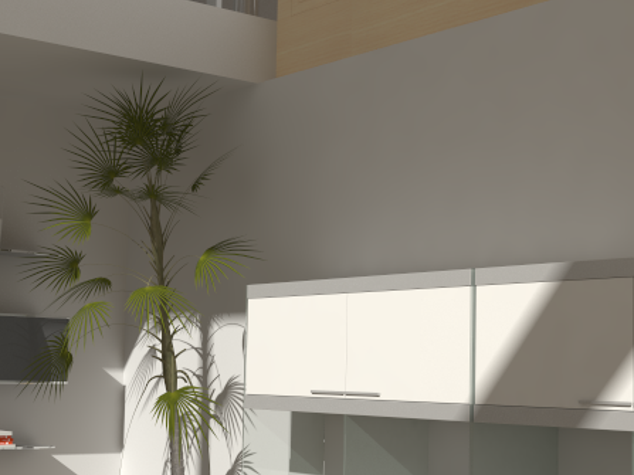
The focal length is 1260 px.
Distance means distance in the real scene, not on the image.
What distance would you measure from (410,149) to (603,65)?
92 cm

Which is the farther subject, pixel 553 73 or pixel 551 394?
pixel 553 73

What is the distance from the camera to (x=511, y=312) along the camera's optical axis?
377 centimetres

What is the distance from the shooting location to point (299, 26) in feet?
18.3

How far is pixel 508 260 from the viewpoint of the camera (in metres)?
4.34

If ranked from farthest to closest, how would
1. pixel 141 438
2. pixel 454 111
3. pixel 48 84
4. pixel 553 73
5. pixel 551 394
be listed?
pixel 141 438 → pixel 48 84 → pixel 454 111 → pixel 553 73 → pixel 551 394

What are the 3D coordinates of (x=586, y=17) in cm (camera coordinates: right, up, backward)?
(89, 72, -416)

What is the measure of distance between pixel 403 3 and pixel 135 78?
1283 mm

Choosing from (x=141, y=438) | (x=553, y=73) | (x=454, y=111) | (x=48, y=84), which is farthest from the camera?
(x=141, y=438)

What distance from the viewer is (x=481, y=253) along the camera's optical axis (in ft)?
14.6

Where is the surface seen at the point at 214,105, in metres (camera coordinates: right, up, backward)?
(-0.47, 0.61, -5.86)

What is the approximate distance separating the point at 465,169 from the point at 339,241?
0.74 metres

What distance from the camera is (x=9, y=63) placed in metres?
5.33

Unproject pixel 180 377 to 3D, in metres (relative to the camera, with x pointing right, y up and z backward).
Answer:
(-0.59, -0.61, -5.46)

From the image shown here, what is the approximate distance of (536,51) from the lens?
4.32 m

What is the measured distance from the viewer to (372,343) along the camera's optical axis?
4.26 m

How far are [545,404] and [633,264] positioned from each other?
1.64 ft

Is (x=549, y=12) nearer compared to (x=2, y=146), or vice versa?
(x=549, y=12)

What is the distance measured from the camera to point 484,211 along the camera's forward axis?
445 centimetres

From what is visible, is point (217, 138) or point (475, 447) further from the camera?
point (217, 138)

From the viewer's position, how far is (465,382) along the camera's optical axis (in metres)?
3.90

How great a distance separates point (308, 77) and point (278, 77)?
37cm

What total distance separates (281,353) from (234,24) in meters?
1.65
